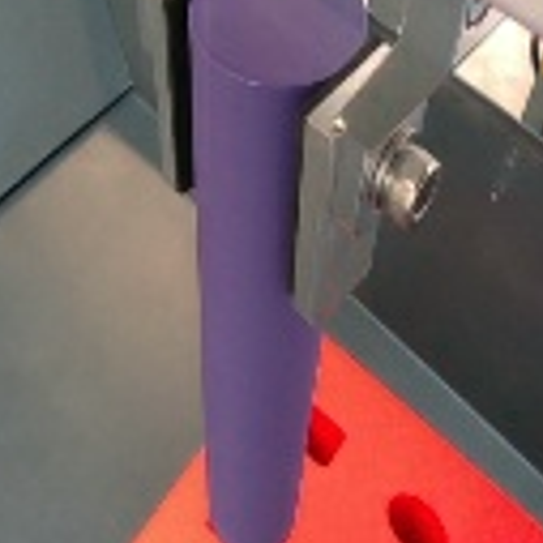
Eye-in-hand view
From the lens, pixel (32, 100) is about 56 centimeters away.
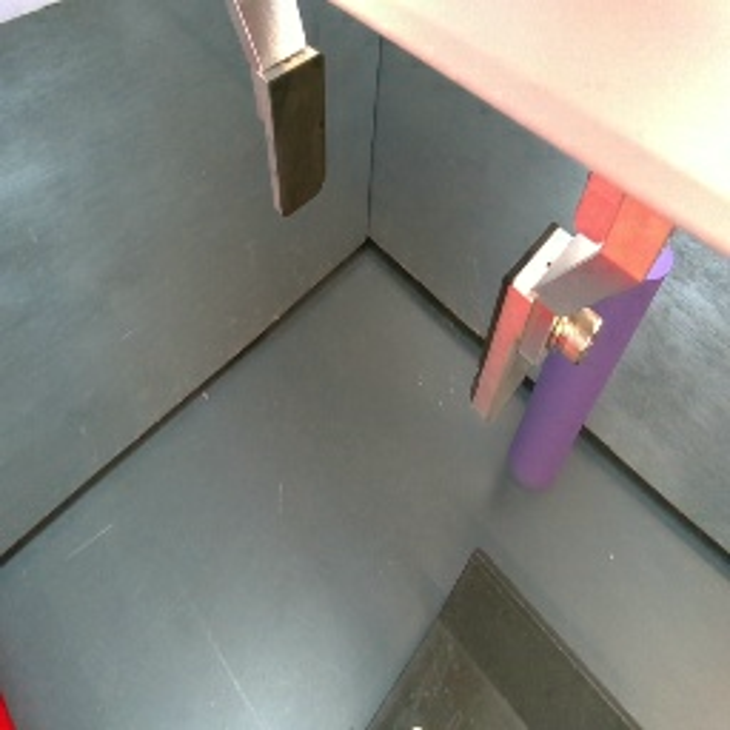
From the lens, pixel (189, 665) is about 26 centimeters away.
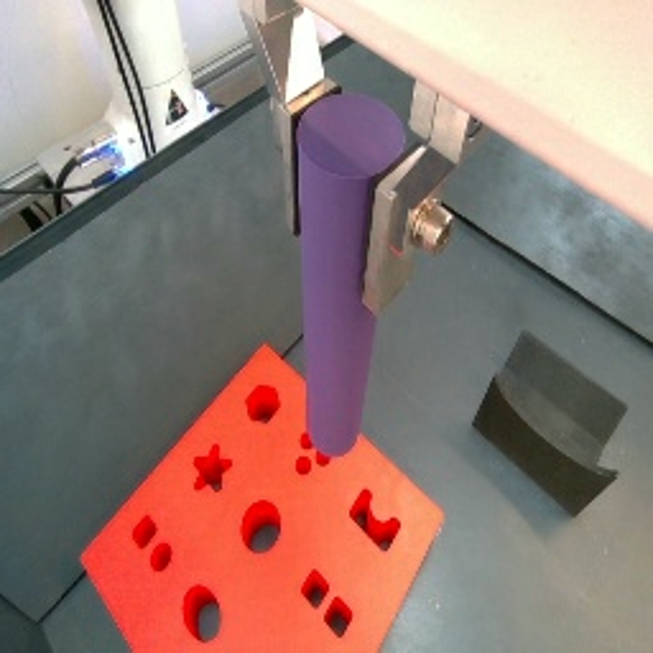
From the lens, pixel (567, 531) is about 40 centimeters away.
